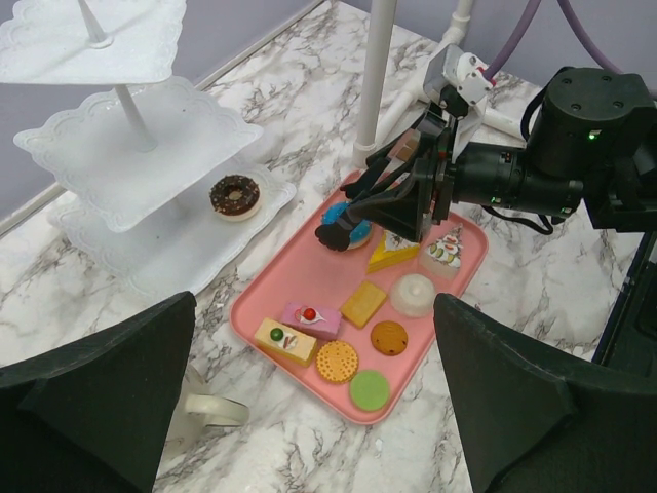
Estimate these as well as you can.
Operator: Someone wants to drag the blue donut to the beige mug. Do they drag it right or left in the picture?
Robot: left
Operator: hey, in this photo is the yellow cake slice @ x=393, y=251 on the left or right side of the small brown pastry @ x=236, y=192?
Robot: right
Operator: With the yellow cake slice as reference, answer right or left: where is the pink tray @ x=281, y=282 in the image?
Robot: left
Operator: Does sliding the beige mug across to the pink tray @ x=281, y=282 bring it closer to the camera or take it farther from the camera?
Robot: farther
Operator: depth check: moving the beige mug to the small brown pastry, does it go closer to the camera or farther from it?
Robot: farther
